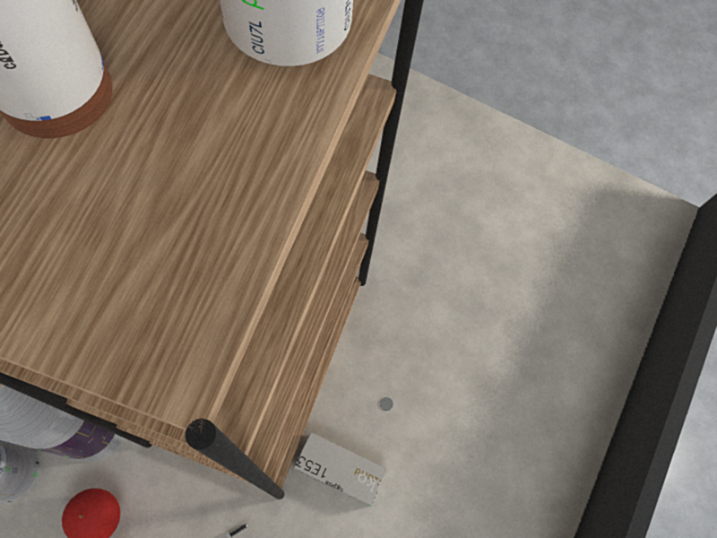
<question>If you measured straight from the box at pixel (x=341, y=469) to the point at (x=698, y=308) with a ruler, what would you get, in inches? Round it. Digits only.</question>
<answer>20</answer>
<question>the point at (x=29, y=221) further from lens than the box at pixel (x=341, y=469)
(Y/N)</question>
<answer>N.</answer>
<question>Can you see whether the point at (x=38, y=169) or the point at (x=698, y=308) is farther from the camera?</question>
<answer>point at (x=698, y=308)</answer>
